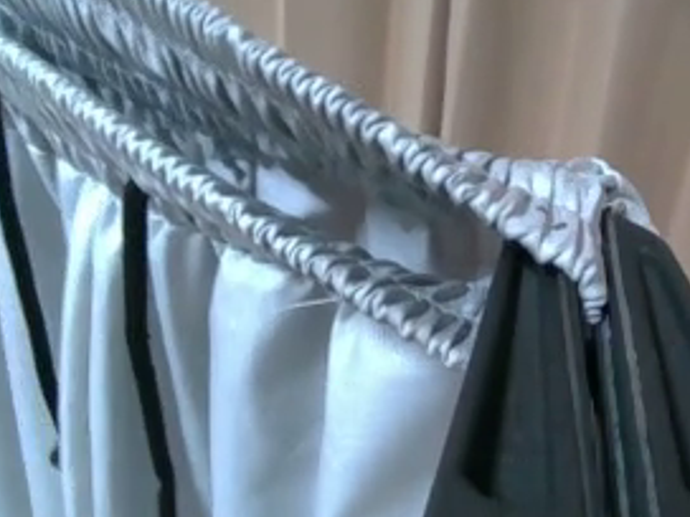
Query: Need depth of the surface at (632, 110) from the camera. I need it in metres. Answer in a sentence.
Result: Along the camera's viewing axis, the surface at (632, 110) is 0.772 m out.
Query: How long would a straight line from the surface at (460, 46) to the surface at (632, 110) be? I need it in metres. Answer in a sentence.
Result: Between the surface at (460, 46) and the surface at (632, 110), the distance is 0.183 m.
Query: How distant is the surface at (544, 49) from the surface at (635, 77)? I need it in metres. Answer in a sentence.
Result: In the real scene, the surface at (635, 77) and the surface at (544, 49) are separated by 0.094 m, point to point.
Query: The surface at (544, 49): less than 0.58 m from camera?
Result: no
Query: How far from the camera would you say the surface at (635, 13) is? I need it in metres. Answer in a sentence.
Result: Judging by eye, the surface at (635, 13) is 0.723 m from the camera.
